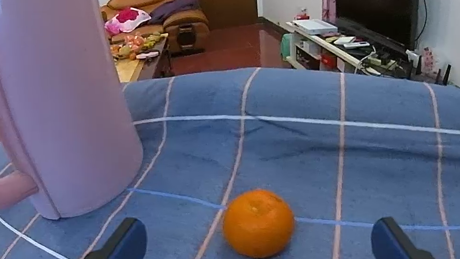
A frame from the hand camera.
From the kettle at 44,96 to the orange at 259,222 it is 17.6 centimetres.
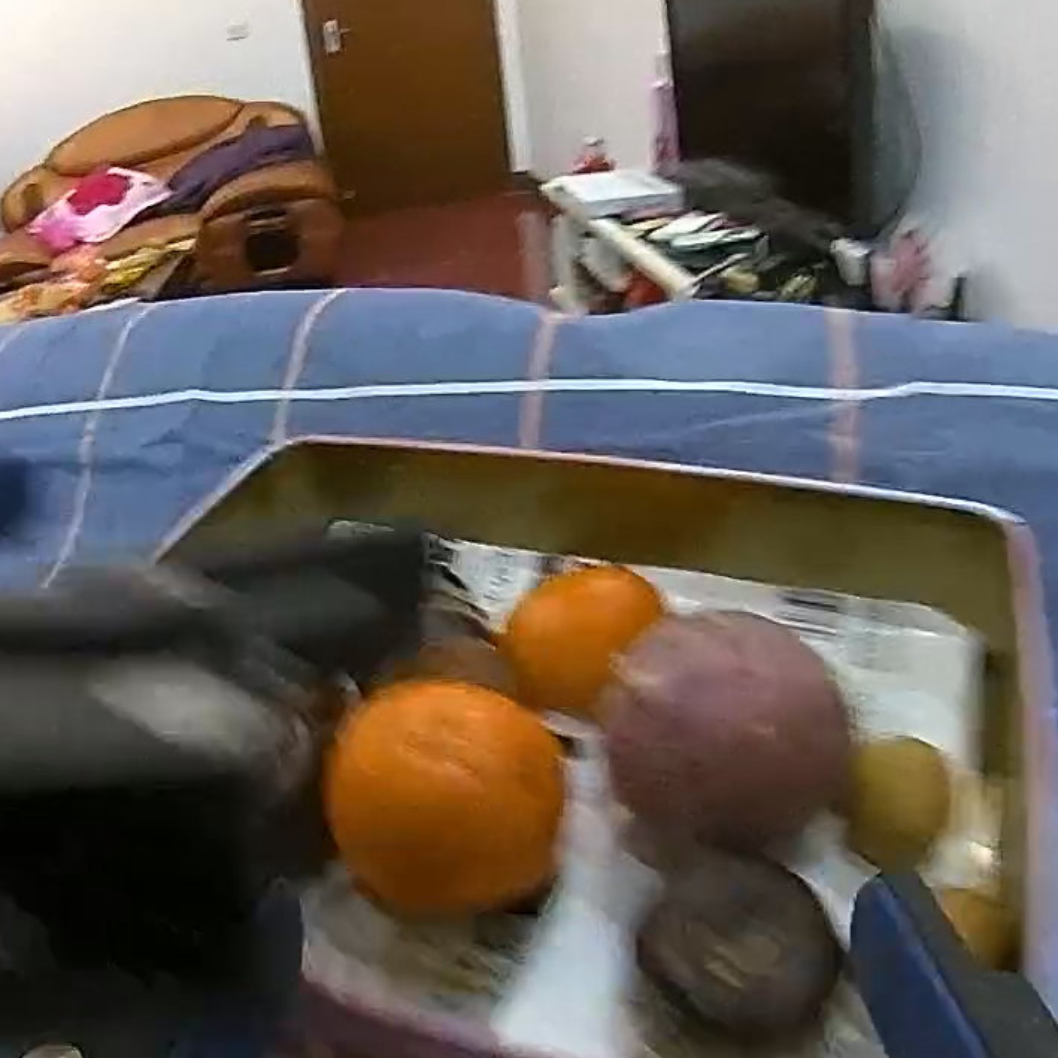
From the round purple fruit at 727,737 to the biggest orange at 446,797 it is 5.0 centimetres.
